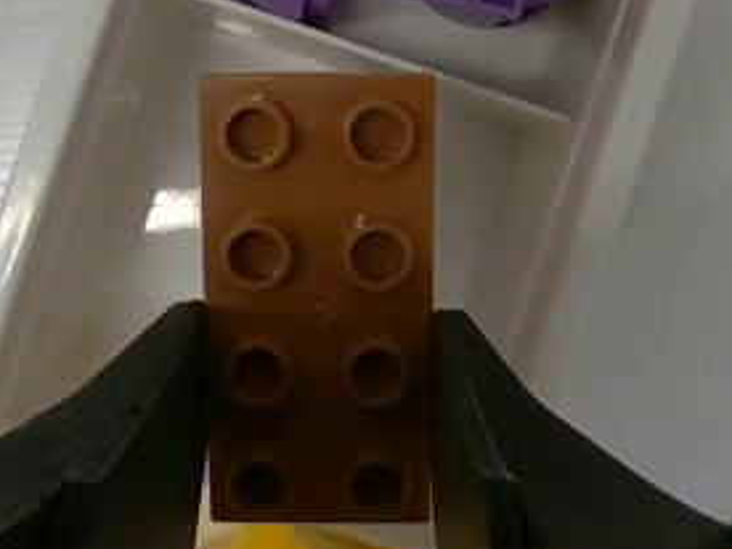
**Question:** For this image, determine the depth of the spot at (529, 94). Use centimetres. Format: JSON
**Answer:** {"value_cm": 22.7}

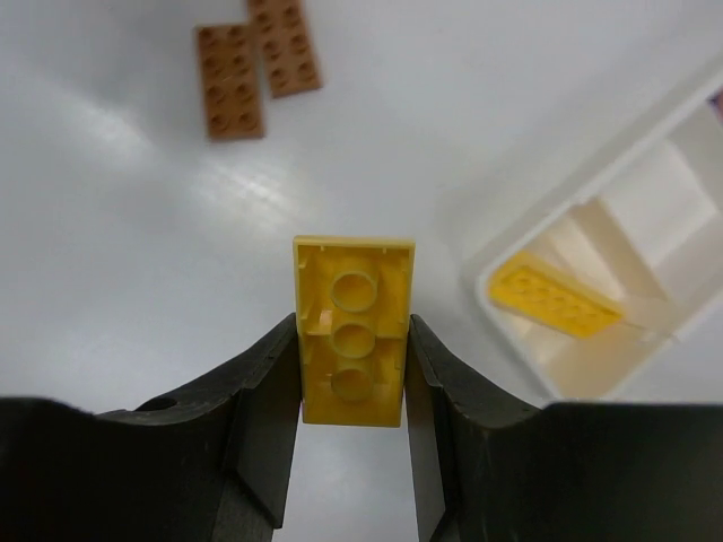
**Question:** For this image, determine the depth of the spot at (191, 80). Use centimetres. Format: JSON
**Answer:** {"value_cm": 25.5}

